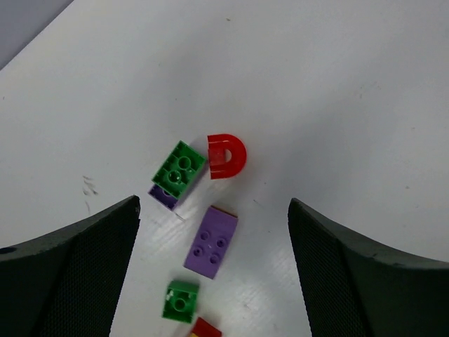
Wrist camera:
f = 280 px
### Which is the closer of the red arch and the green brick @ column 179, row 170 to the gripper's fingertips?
The green brick

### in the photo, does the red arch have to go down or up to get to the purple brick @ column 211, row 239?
Down

